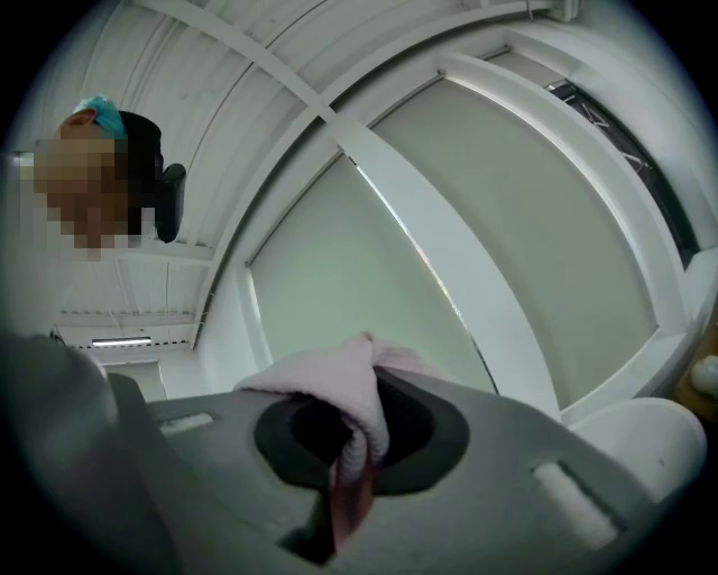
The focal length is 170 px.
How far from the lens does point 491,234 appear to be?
67.3cm

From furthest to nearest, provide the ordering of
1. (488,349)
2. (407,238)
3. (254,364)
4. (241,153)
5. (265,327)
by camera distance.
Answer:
1. (265,327)
2. (254,364)
3. (241,153)
4. (407,238)
5. (488,349)

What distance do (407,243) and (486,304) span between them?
1.707ft

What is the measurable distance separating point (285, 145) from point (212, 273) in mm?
1845

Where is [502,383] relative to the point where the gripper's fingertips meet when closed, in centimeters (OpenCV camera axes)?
(56.0, 33.7, 38.5)

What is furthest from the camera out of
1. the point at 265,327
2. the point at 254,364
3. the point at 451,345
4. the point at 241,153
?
the point at 265,327

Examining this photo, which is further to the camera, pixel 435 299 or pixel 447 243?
pixel 435 299

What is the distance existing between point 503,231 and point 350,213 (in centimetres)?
92.2

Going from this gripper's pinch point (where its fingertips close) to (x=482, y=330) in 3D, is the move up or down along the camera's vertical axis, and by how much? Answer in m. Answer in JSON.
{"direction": "down", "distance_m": 0.127}

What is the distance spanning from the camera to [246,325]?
1.494m

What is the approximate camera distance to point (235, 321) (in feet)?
5.420

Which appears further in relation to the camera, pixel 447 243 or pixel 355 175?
pixel 355 175

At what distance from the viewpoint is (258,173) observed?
1181mm

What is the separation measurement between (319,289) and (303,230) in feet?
1.789

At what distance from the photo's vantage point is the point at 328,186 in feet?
4.170

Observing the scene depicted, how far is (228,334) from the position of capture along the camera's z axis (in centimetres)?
179.0

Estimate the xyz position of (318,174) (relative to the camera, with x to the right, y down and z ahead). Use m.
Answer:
(-0.375, -0.959, 1.314)

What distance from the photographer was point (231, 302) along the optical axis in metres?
1.724

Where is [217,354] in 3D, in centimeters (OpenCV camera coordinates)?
(-233.3, 114.4, 214.8)

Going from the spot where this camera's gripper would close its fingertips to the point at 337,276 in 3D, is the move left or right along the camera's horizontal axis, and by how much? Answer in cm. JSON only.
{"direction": "left", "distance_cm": 15.5}

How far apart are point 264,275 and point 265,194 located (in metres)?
0.824

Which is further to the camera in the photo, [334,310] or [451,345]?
[334,310]

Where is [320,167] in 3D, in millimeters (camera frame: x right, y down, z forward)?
(-350, -1005, 1280)

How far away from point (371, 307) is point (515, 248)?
32.04 inches

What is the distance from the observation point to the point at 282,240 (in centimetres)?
152.8

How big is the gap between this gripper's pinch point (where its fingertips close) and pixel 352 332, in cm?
98.4

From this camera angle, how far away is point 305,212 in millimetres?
1382
